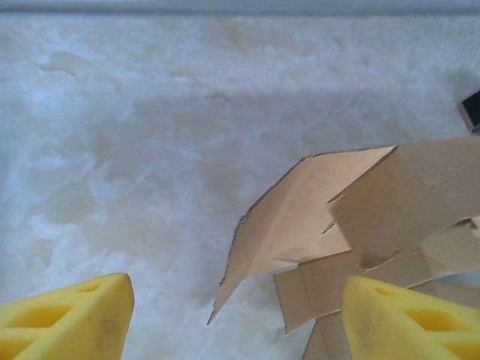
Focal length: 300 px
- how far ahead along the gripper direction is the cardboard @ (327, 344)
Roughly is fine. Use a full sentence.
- The fingertips would draw level with the cardboard @ (327, 344) after a forward move of 97mm.
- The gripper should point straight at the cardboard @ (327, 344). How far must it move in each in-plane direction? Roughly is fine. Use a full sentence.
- Lining up the fingers on the cardboard @ (327, 344) means moving them 78mm right and 165mm down.
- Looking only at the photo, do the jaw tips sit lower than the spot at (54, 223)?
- Yes.
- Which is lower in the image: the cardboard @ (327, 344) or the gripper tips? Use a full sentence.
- In the image, the cardboard @ (327, 344) appears lower than the gripper tips.
